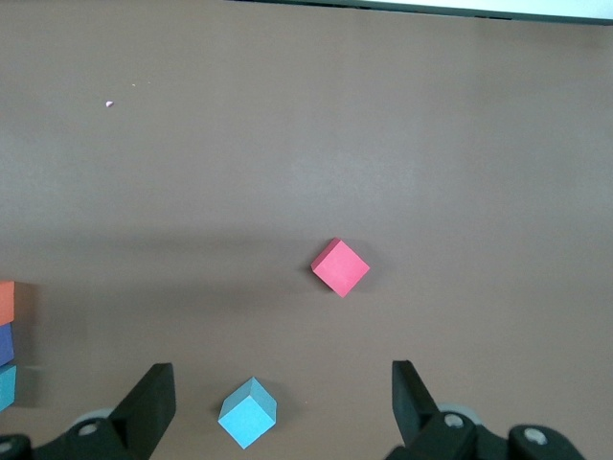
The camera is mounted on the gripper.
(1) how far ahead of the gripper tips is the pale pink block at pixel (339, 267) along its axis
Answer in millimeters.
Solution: About 362mm
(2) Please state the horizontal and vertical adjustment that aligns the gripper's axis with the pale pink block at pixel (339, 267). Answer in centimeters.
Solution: Right by 6cm, then down by 3cm
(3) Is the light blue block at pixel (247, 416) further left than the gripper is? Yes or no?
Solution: Yes
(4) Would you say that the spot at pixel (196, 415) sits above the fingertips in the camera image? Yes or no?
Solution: No
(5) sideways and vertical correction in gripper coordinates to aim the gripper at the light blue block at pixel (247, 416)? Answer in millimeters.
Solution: Left by 75mm, then down by 251mm
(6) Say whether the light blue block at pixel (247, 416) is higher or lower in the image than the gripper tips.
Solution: Lower
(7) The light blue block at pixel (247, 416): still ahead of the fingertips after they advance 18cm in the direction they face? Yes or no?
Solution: Yes
